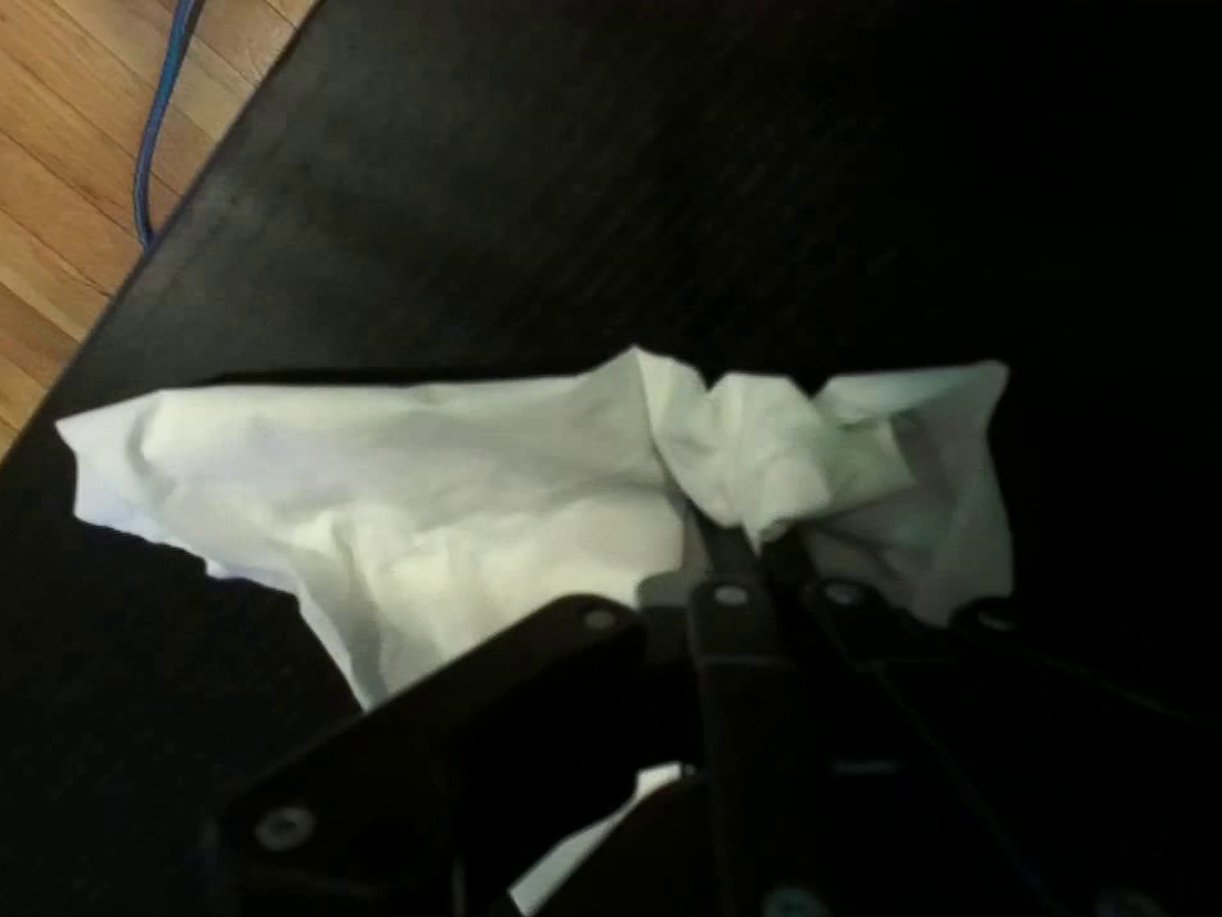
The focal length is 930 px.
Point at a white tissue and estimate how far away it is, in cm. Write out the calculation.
Pixel: (429, 504)
Edge pixels: (196, 554), (995, 483)
Span in the image = sqrt((995 - 196)^2 + (554 - 483)^2) = 802 px
Actual span ≈ 14.6 cm
Depth = focal length * actual span / span in the image = 930 * 14.6 / 802 = 16.9 cm
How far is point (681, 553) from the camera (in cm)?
16.5
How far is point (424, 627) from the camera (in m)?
0.18
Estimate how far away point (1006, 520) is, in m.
0.17
